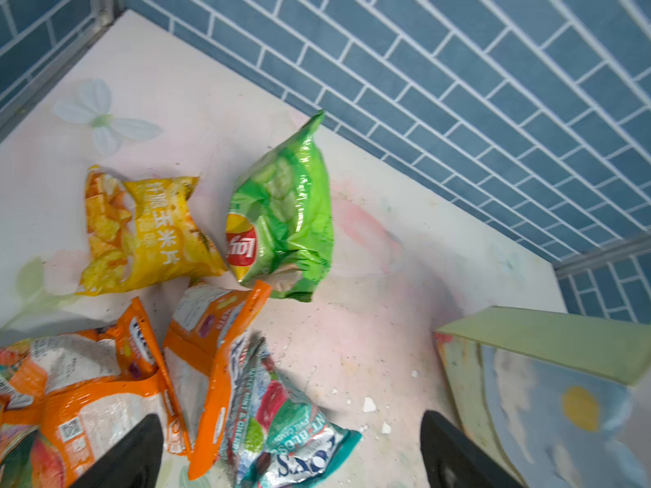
Turn the image a quarter turn counterclockwise. Which of the yellow pack near x=150, y=246 or the orange pack near x=207, y=341 would then be further left?
The yellow pack
If the camera pans steadily, which direction, right or left, makes the orange pack near x=207, y=341 drop out of view soonest?
Right
Suppose the image is rotated 180 degrees. Which of the orange pack near x=207, y=341 or the yellow pack near x=150, y=246 would end up nearer the bottom edge?
The yellow pack
